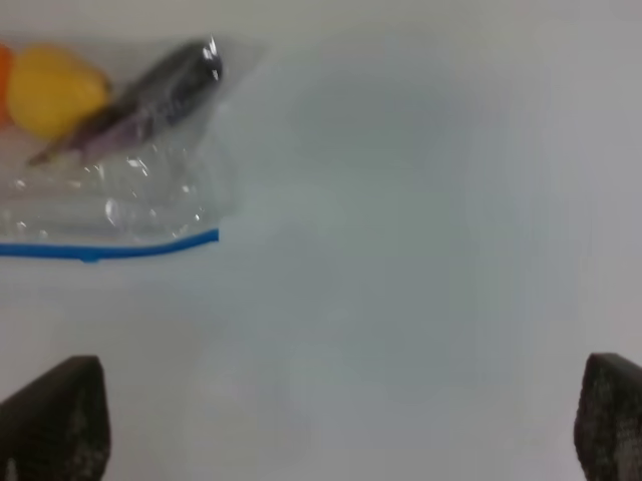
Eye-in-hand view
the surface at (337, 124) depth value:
46.1 centimetres
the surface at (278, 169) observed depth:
45.1 centimetres
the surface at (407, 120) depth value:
45.6 centimetres
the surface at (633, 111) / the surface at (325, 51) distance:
23.5 centimetres
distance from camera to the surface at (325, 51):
49.2 centimetres
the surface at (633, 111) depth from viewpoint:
43.8 centimetres
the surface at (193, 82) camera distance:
46.1 centimetres
